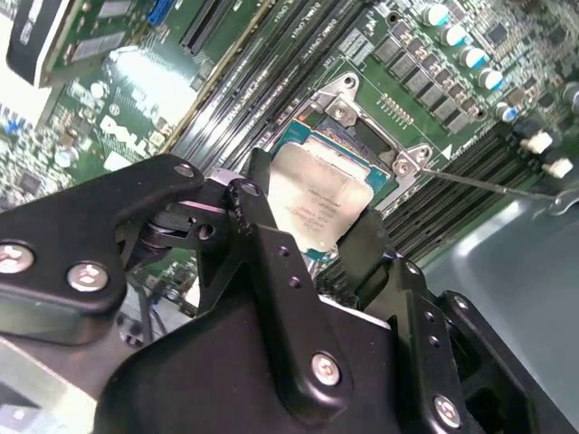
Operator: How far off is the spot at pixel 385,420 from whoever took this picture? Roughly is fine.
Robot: About 7 centimetres.
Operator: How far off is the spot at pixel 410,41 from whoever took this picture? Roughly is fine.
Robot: About 16 centimetres.
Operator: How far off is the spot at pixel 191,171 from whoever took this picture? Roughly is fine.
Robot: About 11 centimetres.
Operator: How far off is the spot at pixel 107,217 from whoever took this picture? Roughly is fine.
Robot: About 8 centimetres.
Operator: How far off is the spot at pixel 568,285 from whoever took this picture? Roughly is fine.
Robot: About 16 centimetres.
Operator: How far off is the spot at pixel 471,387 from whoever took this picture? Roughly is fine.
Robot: About 10 centimetres.
